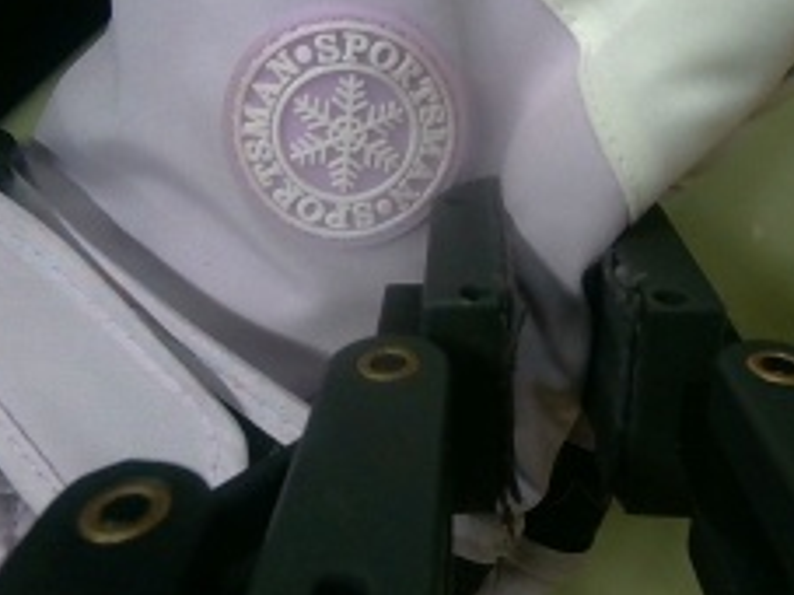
Question: Please report the distance between the lens and the round embossed badge at (x=344, y=117). Tell me briefly.
Answer: It's roughly 0.096 m from the lens.

Question: how wide the round embossed badge at (x=344, y=117) is? Tell me briefly.
Answer: About 0.028 m across.

